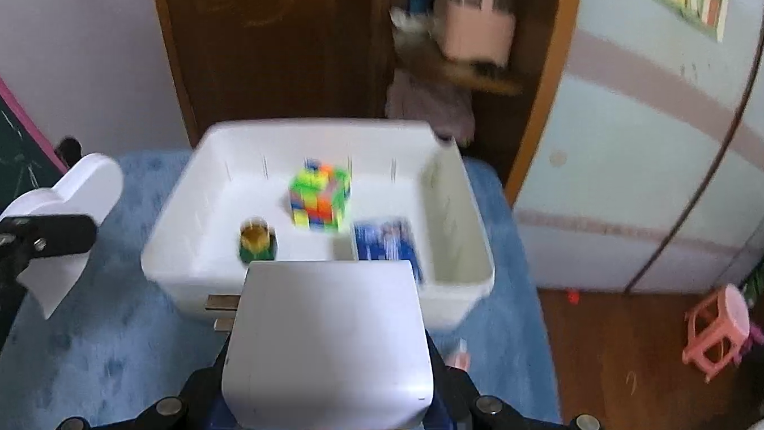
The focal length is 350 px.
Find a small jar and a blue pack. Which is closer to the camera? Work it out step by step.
Small jar: at (257, 241), depth ≈ 35.9 cm
Blue pack: at (388, 246), depth ≈ 31.7 cm
Compare the depths: 31.7 < 35.9
Answer: blue pack
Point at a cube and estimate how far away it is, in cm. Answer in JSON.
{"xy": [321, 201], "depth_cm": 38.0}
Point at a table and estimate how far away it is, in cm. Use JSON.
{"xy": [59, 391], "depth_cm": 27.4}
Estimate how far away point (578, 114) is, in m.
0.610
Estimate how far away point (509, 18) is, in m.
0.608
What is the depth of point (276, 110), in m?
1.402
